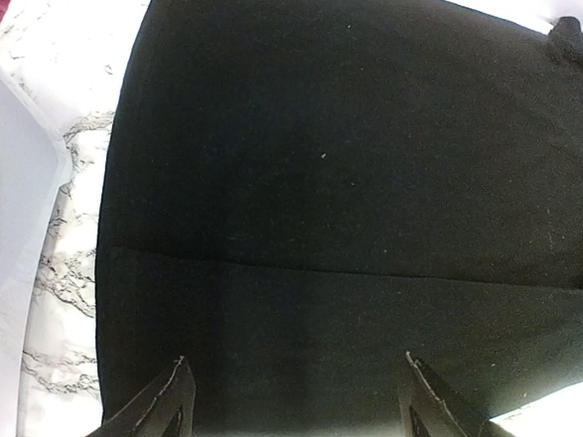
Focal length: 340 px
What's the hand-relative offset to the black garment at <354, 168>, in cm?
Right: 4.2 cm, then up: 1.3 cm, then forward: 16.2 cm

